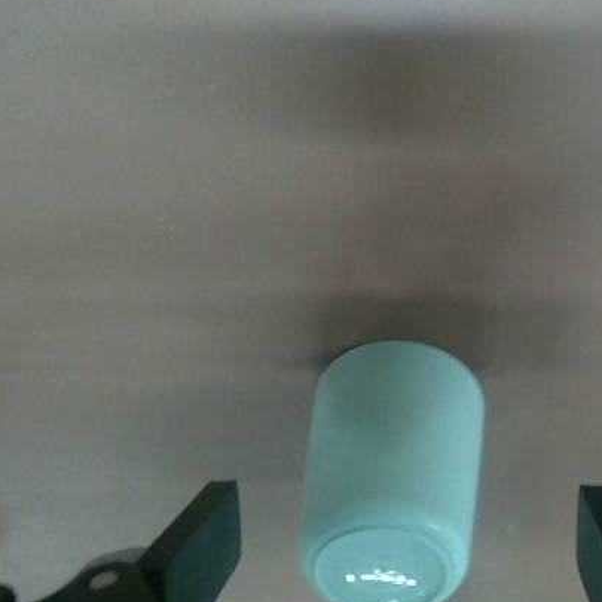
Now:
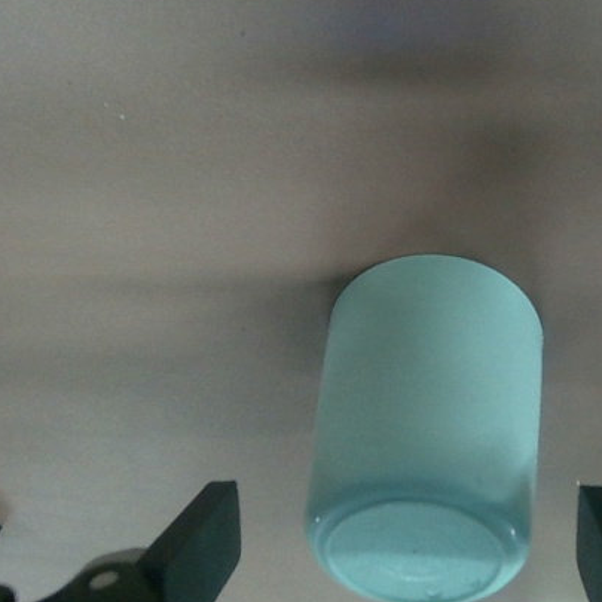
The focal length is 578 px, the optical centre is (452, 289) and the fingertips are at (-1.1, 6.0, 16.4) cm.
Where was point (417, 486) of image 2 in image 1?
[388, 517]
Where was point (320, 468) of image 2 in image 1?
[312, 500]
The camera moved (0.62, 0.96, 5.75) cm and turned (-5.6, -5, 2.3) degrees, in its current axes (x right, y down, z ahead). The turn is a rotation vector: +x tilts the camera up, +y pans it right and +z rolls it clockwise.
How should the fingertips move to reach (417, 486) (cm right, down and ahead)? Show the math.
In image 1: (388, 517)
Lens distortion: small
With the camera's turn undone = (388, 517) rotated by (5.6, 5, -2.3) degrees = (448, 454)
Parallax in y = 454 - 486 = -32 px
Pixels from centre = 454 - 289 = 165 px
Depth = (focal length × move down - pixels from centre × move ahead) / parallax = (578 × 0.96 - 165 × 5.75) / (-32) = (554.88 - 948.75) / (-32) = -393.87 / (-32) = 12.3 cm
Right of the camera = (x - centre x) × depth / focal length = (417 - 452) × 12.3 / 578 = -0.7 cm
Down from the camera = (y - centre y) × depth / focal length = (486 - 289) × 12.3 / 578 = 4.2 cm
From the fingertips = (right, down, depth) - fingertips = (-0.7, 4.2, 12.3) - (-1.1, 6.0, 16.4) = (0.4, -1.8, -4.1) cm
If I closed now, would that point be between the fingertips? no
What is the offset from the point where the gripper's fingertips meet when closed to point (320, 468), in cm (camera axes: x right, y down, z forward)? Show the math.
In image 1: (312, 500)
Lens distortion: small
With the camera's turn undone = (312, 500) rotated by (5.6, 5, -2.3) degrees = (375, 439)
Parallax in x = 375 - 320 = 55 px
Pixels from centre = 375 - 452 = -77 px
Depth = (focal length × move right - pixels from centre × move ahead) / parallax = (578 × 0.62 - (-77) × 5.75) / 55 = (358.36 - (-442.75)) / 55 = 801.11 / 55 = 14.6 cm
Right of the camera = (x - centre x) × depth / focal length = (320 - 452) × 14.6 / 578 = -3.3 cm
Down from the camera = (y - centre y) × depth / focal length = (468 - 289) × 14.6 / 578 = 4.5 cm
From the fingertips = (right, down, depth) - fingertips = (-3.3, 4.5, 14.6) - (-1.1, 6.0, 16.4) = (-2.2, -1.5, -1.8) cm
If I closed now, would that point be between the fingertips? maybe
